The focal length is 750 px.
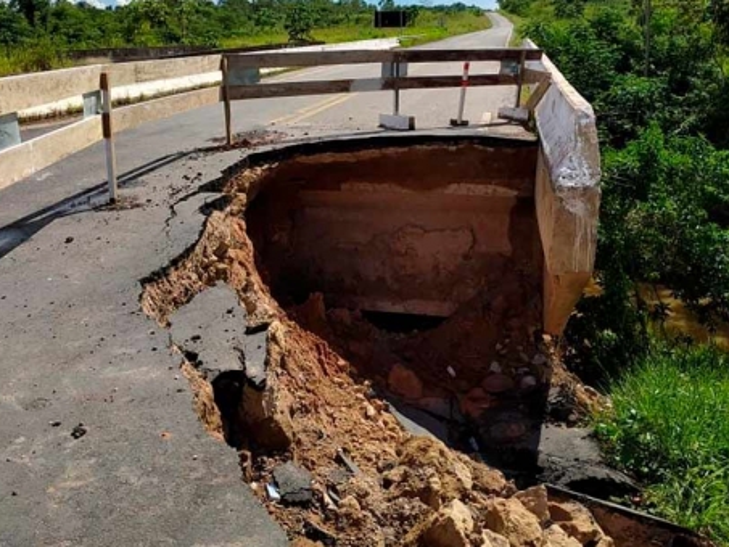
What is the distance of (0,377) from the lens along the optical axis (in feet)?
12.2

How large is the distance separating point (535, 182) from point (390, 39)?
34666mm

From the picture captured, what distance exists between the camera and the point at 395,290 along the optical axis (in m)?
10.0

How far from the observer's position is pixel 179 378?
149 inches

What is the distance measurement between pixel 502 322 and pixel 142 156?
16.0ft

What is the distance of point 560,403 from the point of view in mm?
8115

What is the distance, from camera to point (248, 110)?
13715mm

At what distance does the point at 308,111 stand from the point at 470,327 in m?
5.72

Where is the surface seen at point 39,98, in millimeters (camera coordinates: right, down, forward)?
(-2463, -1324, 5590)

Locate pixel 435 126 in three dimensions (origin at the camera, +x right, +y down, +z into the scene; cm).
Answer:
(100, -210, 1079)

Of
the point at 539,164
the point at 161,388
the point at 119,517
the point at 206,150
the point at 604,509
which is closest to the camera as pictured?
the point at 119,517

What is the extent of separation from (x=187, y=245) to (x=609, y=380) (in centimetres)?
549

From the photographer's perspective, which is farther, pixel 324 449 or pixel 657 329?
pixel 657 329

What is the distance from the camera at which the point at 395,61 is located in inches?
421

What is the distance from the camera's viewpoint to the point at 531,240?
925 cm

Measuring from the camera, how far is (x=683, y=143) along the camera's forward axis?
11624 mm

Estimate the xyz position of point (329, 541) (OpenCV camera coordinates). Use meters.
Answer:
(-0.15, 1.12, 3.14)

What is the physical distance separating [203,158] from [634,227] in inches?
221

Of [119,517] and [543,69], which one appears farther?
[543,69]

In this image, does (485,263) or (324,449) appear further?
(485,263)

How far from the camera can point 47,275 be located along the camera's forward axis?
16.8ft

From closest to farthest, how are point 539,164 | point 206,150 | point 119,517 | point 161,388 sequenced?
point 119,517 < point 161,388 < point 539,164 < point 206,150

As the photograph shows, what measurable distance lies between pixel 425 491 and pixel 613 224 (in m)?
7.00
